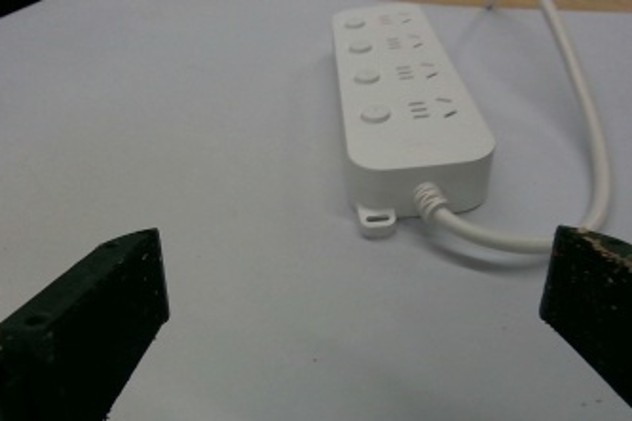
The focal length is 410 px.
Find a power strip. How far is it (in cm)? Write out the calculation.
Position in the image: (420, 137)
Edges: (344, 125), (477, 108)
Size in the image = sqrt((477 - 344)^2 + (125 - 108)^2) = 134 px
Physical size: about 6.5 cm
Depth = focal length * physical size / size in the image = 410 * 6.5 / 134 = 19.9 cm
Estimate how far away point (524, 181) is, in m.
0.206
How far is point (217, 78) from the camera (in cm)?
33.6
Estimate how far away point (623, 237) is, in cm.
17.4
